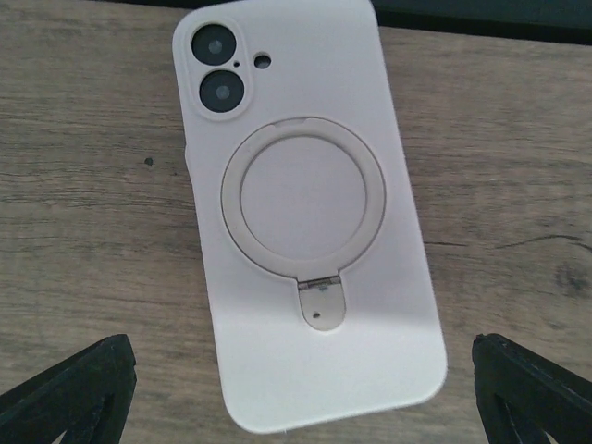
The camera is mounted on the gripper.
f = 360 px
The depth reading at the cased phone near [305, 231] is 12.2 cm.
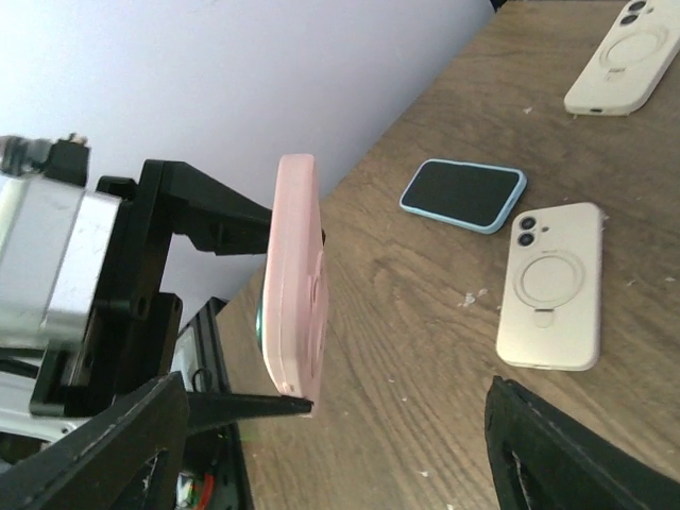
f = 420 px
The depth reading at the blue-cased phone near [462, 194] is 47.0 cm.
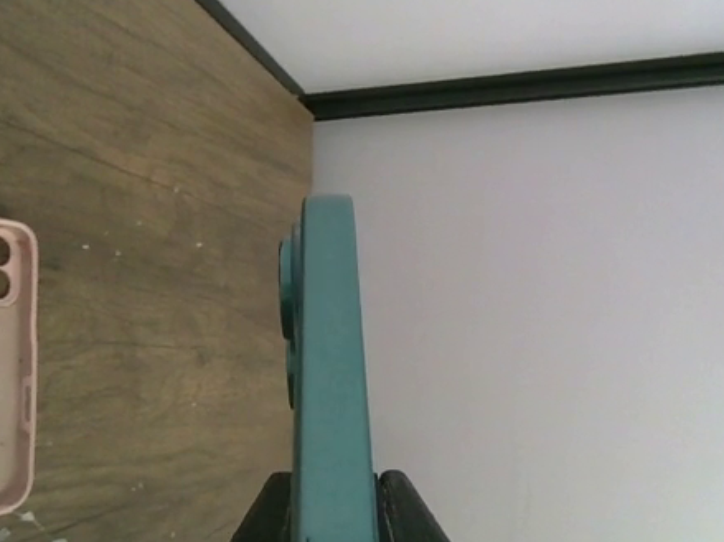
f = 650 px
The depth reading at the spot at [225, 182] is 58.8 cm.
